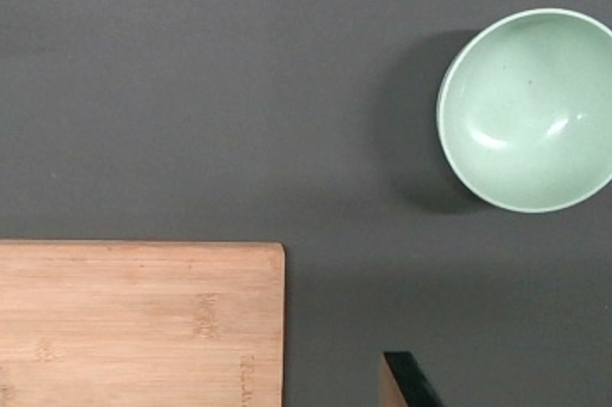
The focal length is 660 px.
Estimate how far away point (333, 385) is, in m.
0.517
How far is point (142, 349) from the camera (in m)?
0.498
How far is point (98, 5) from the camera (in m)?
0.469
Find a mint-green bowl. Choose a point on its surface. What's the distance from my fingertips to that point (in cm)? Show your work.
Where the fingertips would meet: at (190, 396), depth ≈ 16.4 cm
Mint-green bowl: at (542, 92), depth ≈ 46.8 cm
Ahead = object depth - fingertip depth = 46.8 - 16.4 = 30.4 cm
Right of the fingertips ≈ 23.2 cm
Down from the fingertips ≈ -10.1 cm
Straight-line distance = sqrt(ahead^2 + right^2 + down^2) = sqrt(30.4^2 + 23.2^2 + (-10.1)^2) = 39.6 cm
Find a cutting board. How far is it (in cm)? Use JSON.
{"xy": [137, 351], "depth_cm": 49.8}
